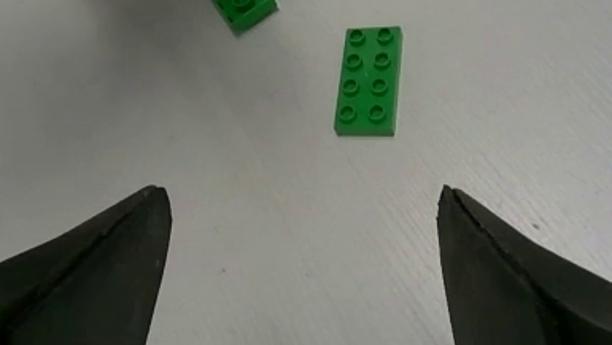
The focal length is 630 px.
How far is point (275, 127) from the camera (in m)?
0.35
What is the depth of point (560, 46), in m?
0.33
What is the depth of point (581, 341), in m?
0.07
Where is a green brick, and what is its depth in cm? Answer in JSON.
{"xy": [372, 53], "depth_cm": 34.7}
